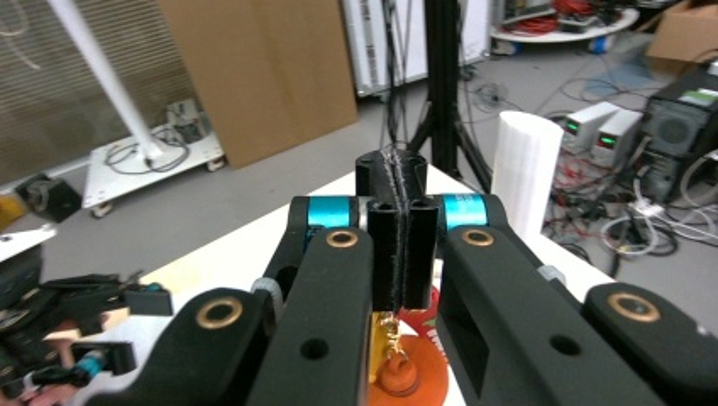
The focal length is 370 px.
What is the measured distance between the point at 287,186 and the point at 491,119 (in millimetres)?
1099

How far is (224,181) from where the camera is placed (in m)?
1.801

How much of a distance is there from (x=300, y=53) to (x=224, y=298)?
182.6 cm

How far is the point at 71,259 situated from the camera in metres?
1.529

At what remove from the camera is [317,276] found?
6.5 cm

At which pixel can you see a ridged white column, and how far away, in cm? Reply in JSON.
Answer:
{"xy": [525, 168], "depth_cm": 12.3}

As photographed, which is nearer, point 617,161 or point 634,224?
point 634,224

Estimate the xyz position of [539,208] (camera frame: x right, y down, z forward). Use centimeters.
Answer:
(6.6, 0.2, 13.3)

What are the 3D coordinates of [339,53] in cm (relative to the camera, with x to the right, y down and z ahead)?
(-9.5, -73.5, 180.9)

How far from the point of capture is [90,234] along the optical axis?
164.7cm

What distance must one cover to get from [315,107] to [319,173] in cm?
40.4

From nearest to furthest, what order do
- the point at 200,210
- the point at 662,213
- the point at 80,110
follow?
the point at 662,213
the point at 200,210
the point at 80,110

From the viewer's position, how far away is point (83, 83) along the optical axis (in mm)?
1953

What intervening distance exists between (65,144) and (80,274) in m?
1.037

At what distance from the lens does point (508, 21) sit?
2.421 m

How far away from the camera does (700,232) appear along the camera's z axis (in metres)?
1.150

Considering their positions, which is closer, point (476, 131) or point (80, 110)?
point (476, 131)

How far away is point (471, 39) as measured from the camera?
220.8cm
